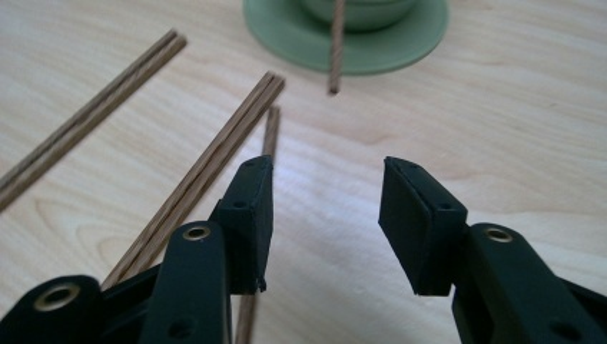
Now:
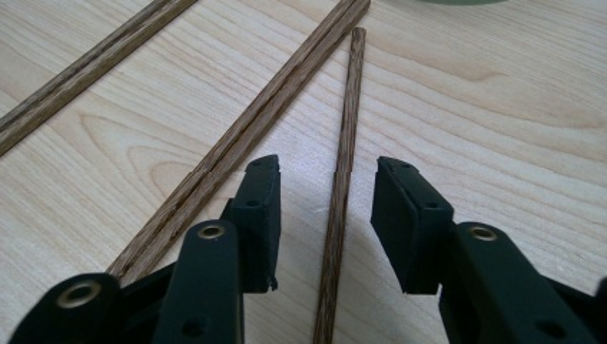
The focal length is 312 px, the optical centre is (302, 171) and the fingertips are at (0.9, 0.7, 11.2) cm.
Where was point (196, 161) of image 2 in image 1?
[136, 234]
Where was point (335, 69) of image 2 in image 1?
[253, 144]
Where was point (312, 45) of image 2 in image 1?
[234, 124]
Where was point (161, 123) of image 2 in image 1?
[105, 203]
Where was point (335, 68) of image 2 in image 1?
[253, 142]
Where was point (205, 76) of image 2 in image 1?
[145, 157]
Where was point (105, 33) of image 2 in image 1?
[58, 123]
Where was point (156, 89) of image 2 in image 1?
[103, 171]
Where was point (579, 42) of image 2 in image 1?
[456, 103]
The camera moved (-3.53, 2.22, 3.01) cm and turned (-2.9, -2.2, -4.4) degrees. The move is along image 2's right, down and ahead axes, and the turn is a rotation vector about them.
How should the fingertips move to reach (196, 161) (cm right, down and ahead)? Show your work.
In image 1: (136, 234)
Lens distortion: small
Without the rotation = (136, 234) rotated by (2.9, 2.2, 4.4) degrees = (149, 205)
Parallax in x = 149 − 196 = -47 px
Pixels from centre = 149 − 302 = -153 px
Depth = (focal length × move right − pixels from centre × move ahead) ÷ parallax = (312 × (-3.53) − (-153) × 3.01) ÷ (-47) = (-1101.36 − (-460.53)) ÷ (-47) = -640.83 ÷ (-47) = 13.6 cm
Right of the camera = (x − centre x) × depth ÷ focal length = (196 − 302) × 13.6 ÷ 312 = -4.6 cm
Down from the camera = (y − centre y) × depth ÷ focal length = (161 − 171) × 13.6 ÷ 312 = -0.4 cm
Offset = (right, down, depth) − fingertips = (-4.6, -0.4, 13.6) − (0.9, 0.7, 11.2) = (-5.5, -1.1, 2.4) cm
Between the fingers? no
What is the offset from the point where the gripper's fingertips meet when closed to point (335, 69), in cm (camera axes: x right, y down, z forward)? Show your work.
In image 1: (253, 144)
Lens distortion: small
Without the rotation = (253, 144) rotated by (2.9, 2.2, 4.4) degrees = (268, 125)
Parallax in x = 268 − 335 = -67 px
Pixels from centre = 268 − 302 = -34 px
Depth = (focal length × move right − pixels from centre × move ahead) ÷ parallax = (312 × (-3.53) − (-34) × 3.01) ÷ (-67) = (-1101.36 − (-102.34)) ÷ (-67) = -999.02 ÷ (-67) = 14.9 cm
Right of the camera = (x − centre x) × depth ÷ focal length = (335 − 302) × 14.9 ÷ 312 = 1.6 cm
Down from the camera = (y − centre y) × depth ÷ focal length = (69 − 171) × 14.9 ÷ 312 = -4.9 cm
Offset = (right, down, depth) − fingertips = (1.6, -4.9, 14.9) − (0.9, 0.7, 11.2) = (0.7, -5.6, 3.7) cm
Between the fingers? no
